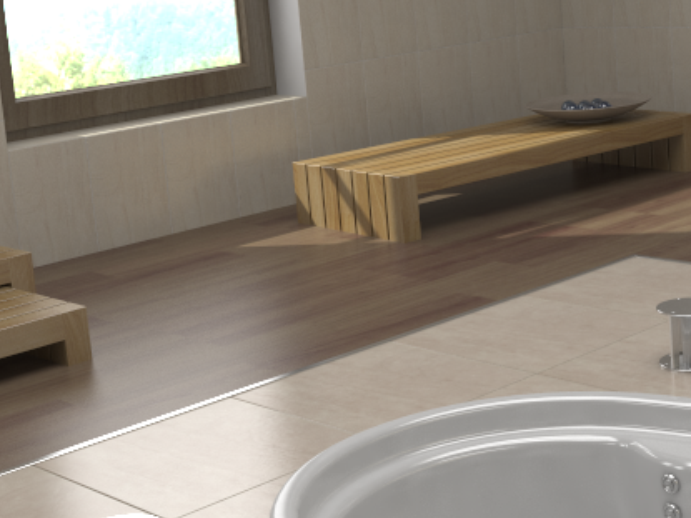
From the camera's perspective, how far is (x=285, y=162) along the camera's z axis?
5.63 metres

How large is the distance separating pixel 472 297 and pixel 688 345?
2.97 ft

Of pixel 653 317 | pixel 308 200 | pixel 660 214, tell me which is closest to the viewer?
pixel 653 317

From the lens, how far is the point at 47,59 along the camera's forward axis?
513 cm

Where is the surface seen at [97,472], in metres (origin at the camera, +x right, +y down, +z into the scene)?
(-0.49, 0.42, 3.02)

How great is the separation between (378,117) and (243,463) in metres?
3.10

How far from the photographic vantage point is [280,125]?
5.59 meters

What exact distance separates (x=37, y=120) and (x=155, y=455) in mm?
2300

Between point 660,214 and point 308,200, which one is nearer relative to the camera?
point 660,214

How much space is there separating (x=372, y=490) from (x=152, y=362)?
0.99 m

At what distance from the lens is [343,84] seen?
5771 millimetres

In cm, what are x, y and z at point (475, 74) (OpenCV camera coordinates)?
(55, -79, 625)

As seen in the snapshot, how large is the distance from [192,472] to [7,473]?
392 millimetres

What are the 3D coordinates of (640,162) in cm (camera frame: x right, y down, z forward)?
(117, -38, 578)

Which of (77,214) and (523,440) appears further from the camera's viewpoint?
(77,214)

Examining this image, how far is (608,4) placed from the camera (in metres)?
6.35

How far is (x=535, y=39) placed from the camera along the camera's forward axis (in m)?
6.47

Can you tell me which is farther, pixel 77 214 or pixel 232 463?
pixel 77 214

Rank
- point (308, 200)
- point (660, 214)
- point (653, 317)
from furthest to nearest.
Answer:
point (308, 200) > point (660, 214) > point (653, 317)

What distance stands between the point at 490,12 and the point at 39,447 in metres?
3.62

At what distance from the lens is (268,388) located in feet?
11.3

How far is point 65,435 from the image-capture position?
3266 mm

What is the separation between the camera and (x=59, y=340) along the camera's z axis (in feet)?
12.3
